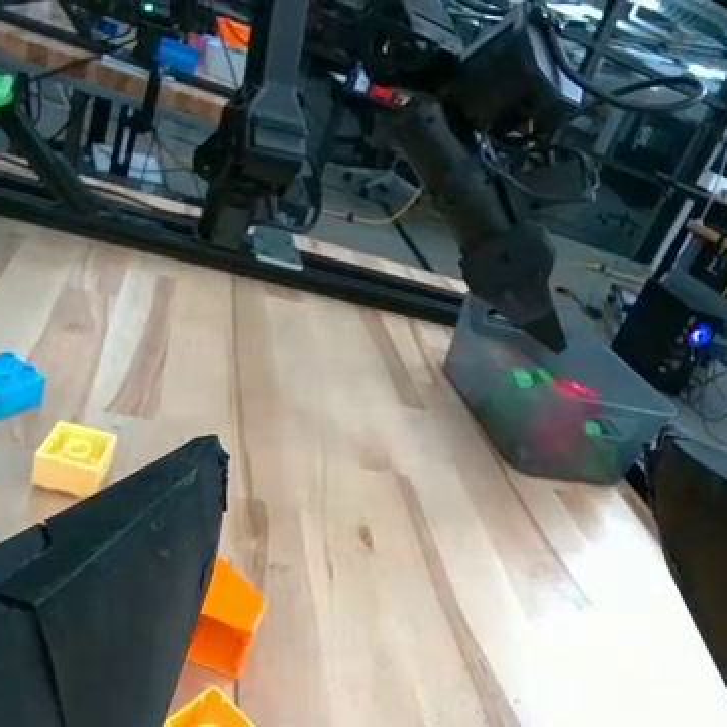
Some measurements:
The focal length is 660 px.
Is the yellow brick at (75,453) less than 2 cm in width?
Nope.
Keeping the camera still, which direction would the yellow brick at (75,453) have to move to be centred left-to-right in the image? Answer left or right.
Right.
